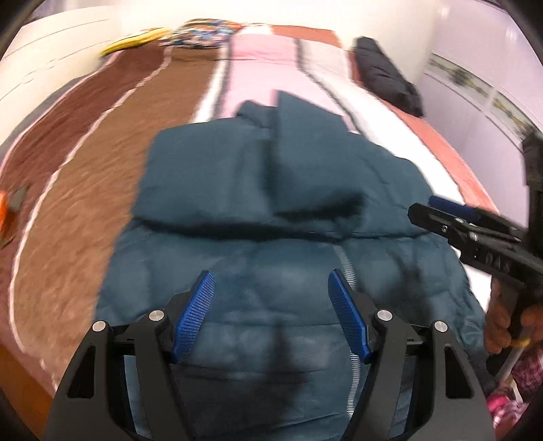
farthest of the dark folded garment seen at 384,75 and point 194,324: the dark folded garment seen at 384,75
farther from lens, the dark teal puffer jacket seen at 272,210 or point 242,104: point 242,104
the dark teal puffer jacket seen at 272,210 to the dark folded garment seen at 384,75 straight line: 111 centimetres
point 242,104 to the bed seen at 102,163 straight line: 30 centimetres
